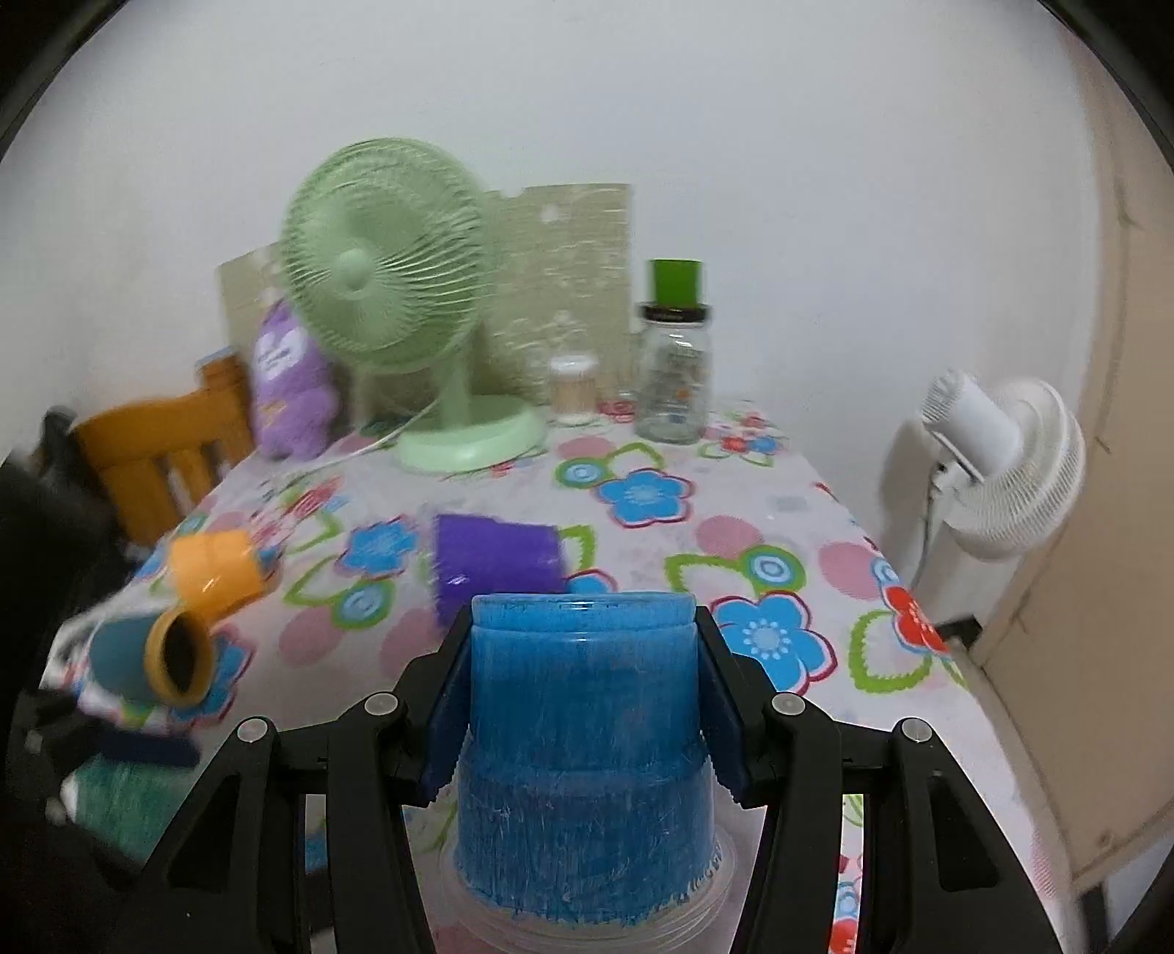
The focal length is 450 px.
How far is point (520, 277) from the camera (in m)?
0.50
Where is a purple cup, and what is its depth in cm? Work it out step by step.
Location: (483, 555)
Endpoints: (436, 571), (562, 568)
Size in pixels = √((562 - 436)² + (571 - 568)²) = 126 px
Physical size ≈ 6.9 cm
Distance = focal length · physical size / size in pixels = 450 · 6.9 / 126 = 24.6 cm
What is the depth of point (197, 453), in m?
0.55
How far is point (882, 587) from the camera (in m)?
0.27
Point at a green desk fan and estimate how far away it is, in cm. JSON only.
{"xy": [389, 256], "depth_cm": 28.5}
